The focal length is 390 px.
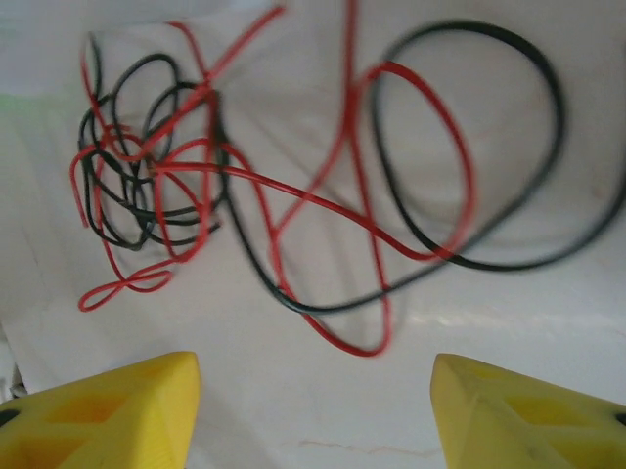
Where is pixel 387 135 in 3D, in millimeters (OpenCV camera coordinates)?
(30, -38, 148)

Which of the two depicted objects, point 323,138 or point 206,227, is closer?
point 323,138

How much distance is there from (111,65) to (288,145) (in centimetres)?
14.0

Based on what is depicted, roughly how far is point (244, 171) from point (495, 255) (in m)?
0.116

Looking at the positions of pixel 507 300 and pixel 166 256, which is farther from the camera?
pixel 166 256

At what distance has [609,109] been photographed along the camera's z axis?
0.359 ft

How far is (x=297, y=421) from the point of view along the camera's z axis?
223 mm

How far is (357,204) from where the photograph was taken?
6.43 inches

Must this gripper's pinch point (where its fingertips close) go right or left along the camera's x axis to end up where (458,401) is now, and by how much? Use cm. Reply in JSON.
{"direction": "right", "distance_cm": 2.9}

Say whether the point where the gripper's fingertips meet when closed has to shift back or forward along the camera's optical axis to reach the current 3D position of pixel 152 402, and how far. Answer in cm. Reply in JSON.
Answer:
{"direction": "back", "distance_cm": 2.4}

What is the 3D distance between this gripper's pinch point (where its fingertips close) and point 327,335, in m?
0.099

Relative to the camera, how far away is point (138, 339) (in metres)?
0.309

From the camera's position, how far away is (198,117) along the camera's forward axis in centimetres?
20.3

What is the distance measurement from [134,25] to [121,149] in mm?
69

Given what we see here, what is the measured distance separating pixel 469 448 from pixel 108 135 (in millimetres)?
255

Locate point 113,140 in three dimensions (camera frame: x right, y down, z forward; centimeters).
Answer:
(-12.7, -6.1, 24.6)

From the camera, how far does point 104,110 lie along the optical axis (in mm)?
248

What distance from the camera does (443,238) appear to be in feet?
0.481

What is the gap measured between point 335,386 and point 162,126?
6.59 inches

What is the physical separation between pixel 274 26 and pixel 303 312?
132mm

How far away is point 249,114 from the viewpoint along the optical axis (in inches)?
7.21

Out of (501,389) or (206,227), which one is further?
(206,227)

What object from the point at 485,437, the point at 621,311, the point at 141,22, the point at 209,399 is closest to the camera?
the point at 485,437

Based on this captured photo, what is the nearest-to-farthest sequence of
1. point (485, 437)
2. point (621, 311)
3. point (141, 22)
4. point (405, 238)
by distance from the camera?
point (485, 437), point (621, 311), point (405, 238), point (141, 22)

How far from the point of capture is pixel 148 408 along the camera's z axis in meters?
0.068

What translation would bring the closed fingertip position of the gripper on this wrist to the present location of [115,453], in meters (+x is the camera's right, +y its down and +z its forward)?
(-0.031, 0.000, -0.036)

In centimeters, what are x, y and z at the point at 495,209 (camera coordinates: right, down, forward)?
(6.4, -0.9, 13.3)
